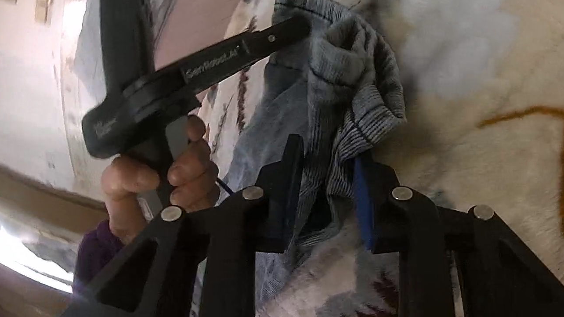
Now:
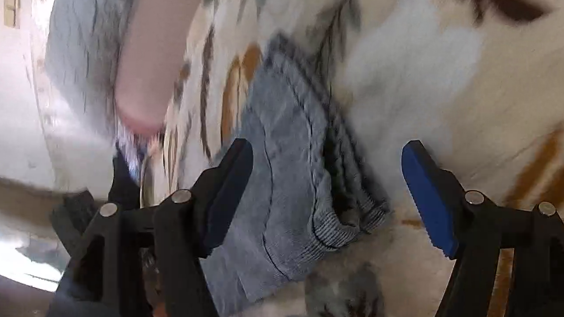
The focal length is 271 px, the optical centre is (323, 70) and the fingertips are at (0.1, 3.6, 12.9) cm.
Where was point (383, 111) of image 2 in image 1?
[442, 27]
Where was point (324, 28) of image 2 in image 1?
out of view
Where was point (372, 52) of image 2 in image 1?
out of view
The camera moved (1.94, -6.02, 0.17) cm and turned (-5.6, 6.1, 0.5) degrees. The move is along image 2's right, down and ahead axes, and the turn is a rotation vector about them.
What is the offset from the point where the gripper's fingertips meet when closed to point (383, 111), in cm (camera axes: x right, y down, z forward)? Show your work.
Same point in image 1: (442, 27)
Lens distortion: small
Corrected for the turn = (442, 27) rotated by (5.6, -6.1, -0.5) degrees = (411, 1)
Shift in y = 1 - 111 = -110 px
Pixels from centre = 1 - 70 = -69 px
Depth = (focal length * move down - pixels from centre * move ahead) / shift = (271 * (-6.02) - (-69) * 0.17) / (-110) = (-1631.42 - (-11.73)) / (-110) = -1619.69 / (-110) = 14.7 cm
Right of the camera = (x - centre x) * depth / focal length = (383 - 323) * 14.7 / 271 = 3.3 cm
Down from the camera = (y - centre y) * depth / focal length = (111 - 70) * 14.7 / 271 = 2.2 cm
From the fingertips = (right, down, depth) - fingertips = (3.3, 2.2, 14.7) - (0.1, 3.6, 12.9) = (3.2, -1.4, 1.8) cm
Would the fingertips close on that exact spot? no
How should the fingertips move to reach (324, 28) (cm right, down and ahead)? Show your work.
Same point in image 1: out of view, so can't triangulate
Depth by eye ~ 19.9 cm
Right of the camera = (x - centre x) * depth / focal length = (324 - 323) * 19.9 / 271 = 0.1 cm
Down from the camera = (y - centre y) * depth / focal length = (28 - 70) * 19.9 / 271 = -3.1 cm
From the fingertips = (right, down, depth) - fingertips = (0.1, -3.1, 19.9) - (0.1, 3.6, 12.9) = (0.0, -6.7, 7.0) cm
Would the fingertips close on that exact spot? no
